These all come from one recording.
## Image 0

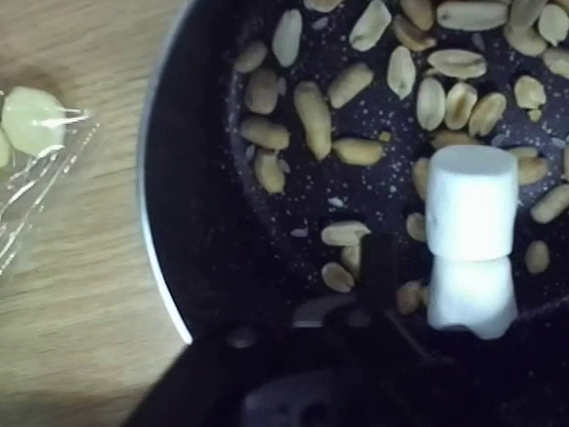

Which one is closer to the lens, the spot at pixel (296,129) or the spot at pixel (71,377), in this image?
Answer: spot at pixel (296,129)
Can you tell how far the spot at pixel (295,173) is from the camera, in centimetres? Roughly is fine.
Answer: 24
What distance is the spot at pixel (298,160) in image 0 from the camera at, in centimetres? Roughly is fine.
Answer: 23
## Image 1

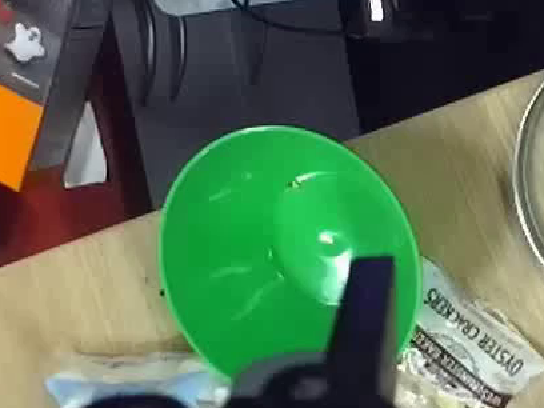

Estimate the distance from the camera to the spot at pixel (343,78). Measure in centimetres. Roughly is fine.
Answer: 112
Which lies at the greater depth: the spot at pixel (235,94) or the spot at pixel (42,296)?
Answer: spot at pixel (235,94)
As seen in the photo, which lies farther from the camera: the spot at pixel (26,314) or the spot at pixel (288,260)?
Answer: spot at pixel (26,314)
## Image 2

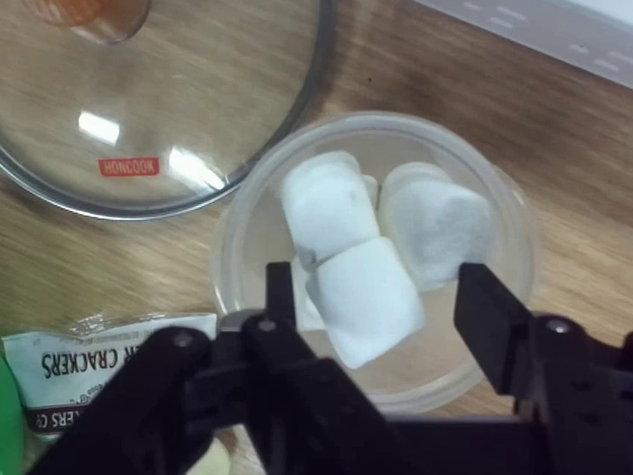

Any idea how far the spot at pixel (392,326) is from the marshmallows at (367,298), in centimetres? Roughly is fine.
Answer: 1
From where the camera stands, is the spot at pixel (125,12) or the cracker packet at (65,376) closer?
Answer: spot at pixel (125,12)
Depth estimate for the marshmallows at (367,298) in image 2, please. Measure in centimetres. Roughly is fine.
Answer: 15
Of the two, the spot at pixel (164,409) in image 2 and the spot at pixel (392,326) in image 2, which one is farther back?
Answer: spot at pixel (392,326) in image 2
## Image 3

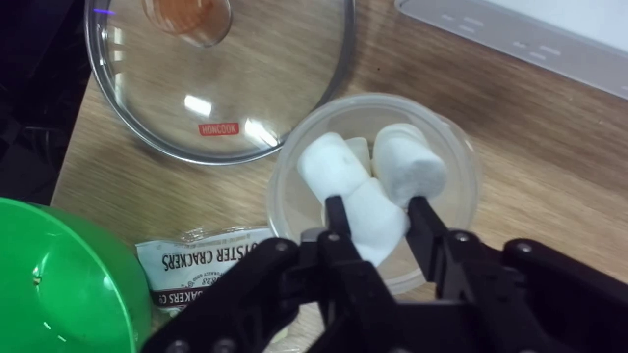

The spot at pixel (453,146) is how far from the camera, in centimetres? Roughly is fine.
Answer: 17
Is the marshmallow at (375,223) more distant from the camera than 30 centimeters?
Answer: No
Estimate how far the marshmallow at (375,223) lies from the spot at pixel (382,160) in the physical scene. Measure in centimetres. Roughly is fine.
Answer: 3
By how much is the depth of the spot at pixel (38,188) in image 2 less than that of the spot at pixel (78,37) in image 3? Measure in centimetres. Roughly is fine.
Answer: 5
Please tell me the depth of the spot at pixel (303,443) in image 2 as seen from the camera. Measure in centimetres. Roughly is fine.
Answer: 9
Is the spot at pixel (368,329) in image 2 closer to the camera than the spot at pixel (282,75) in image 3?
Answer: Yes
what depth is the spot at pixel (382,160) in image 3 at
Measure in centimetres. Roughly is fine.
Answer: 16
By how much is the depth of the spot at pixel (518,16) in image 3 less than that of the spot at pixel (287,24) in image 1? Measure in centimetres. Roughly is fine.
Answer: 48
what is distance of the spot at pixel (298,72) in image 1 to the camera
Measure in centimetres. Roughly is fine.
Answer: 108
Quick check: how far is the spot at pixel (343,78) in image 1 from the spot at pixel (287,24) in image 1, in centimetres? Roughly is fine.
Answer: 49
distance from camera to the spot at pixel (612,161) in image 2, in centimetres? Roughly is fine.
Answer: 22
